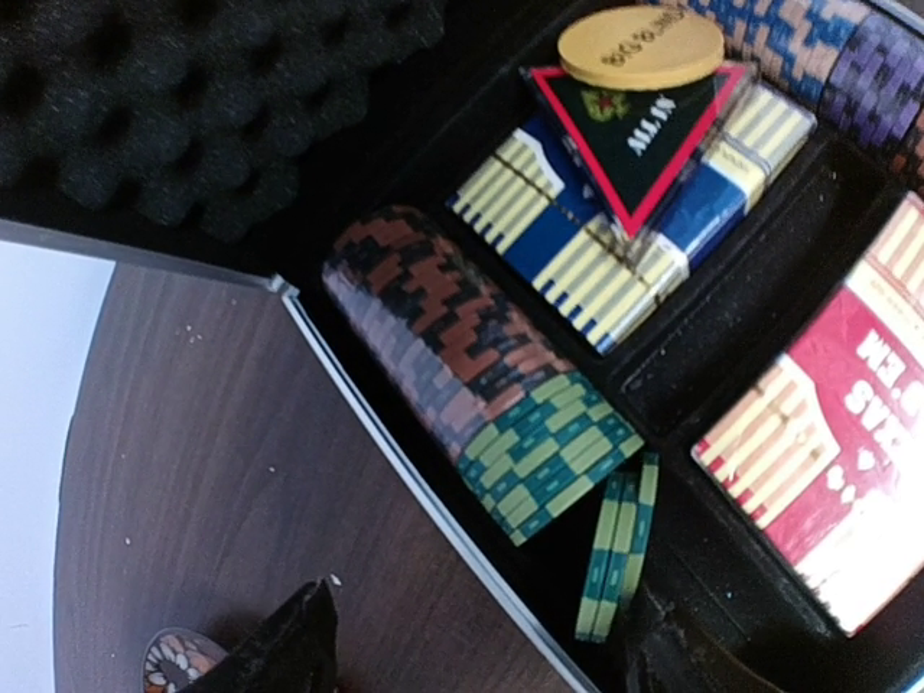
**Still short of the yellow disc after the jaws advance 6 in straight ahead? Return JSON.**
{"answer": false}

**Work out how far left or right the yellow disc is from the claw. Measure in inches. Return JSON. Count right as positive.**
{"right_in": 1.7}

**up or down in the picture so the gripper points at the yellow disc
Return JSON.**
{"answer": "up"}

